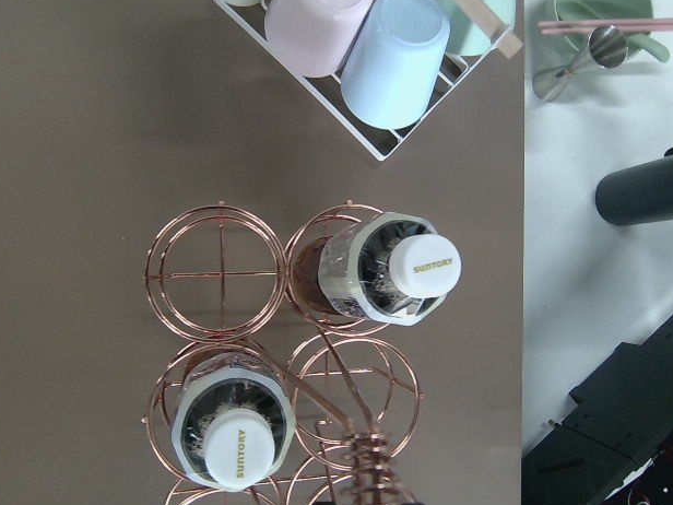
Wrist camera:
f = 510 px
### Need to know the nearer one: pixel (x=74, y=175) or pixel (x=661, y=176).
Going with pixel (x=74, y=175).

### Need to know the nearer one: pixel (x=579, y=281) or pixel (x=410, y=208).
Going with pixel (x=410, y=208).

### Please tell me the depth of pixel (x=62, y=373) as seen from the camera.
About 451 millimetres from the camera.

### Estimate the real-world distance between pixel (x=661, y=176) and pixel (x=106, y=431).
approx 614 millimetres

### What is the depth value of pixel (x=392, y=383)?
I'd say 499 millimetres.

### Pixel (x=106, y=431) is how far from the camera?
It's roughly 455 millimetres from the lens.

